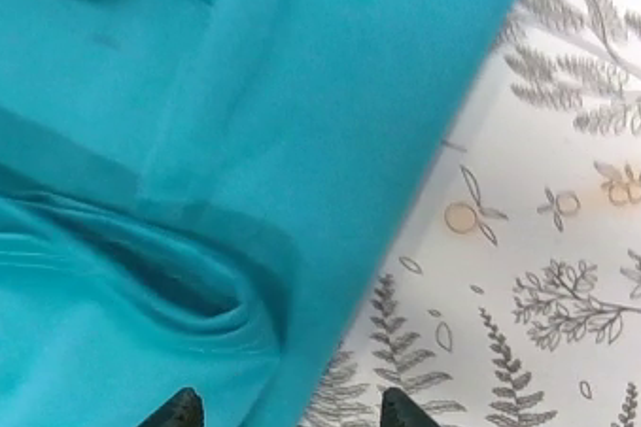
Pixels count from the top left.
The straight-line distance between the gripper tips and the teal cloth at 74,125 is 13.2 cm.
